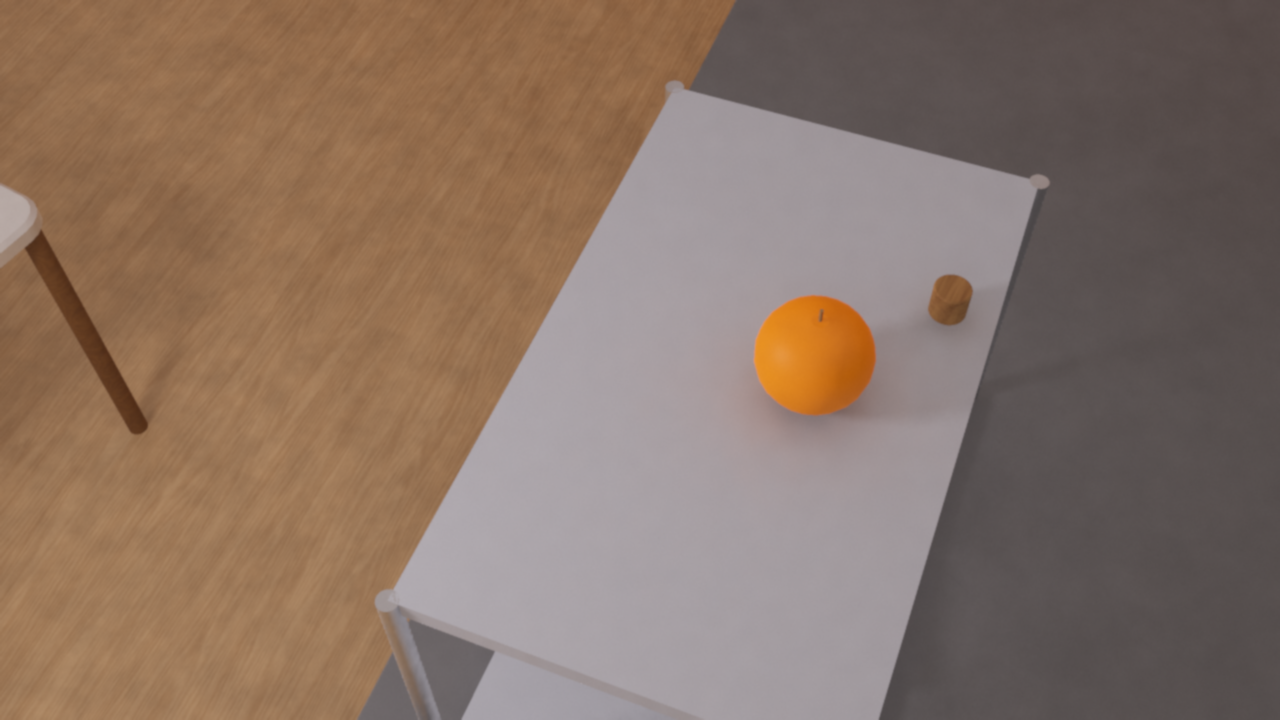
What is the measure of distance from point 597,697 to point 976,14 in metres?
0.939

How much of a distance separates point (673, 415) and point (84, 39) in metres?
2.063

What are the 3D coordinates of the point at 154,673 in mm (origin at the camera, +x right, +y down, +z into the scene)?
(-639, 413, 1739)

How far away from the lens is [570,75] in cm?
243.2

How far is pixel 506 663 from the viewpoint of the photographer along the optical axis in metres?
1.043

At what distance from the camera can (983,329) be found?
909mm

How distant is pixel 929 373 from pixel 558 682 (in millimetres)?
384

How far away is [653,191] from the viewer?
99.0 centimetres

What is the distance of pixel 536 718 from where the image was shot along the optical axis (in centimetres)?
101.6

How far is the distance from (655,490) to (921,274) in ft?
0.854

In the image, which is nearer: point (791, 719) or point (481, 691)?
point (791, 719)

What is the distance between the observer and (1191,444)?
1178mm

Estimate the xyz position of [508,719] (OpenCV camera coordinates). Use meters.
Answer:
(-0.101, 0.277, 1.016)

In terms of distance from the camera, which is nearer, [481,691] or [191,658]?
[481,691]

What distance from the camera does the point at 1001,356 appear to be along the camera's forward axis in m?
1.239

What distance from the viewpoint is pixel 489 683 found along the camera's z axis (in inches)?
40.69

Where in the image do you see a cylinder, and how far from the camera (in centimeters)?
[950, 299], 89.3 centimeters

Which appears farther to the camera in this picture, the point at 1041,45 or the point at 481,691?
the point at 1041,45
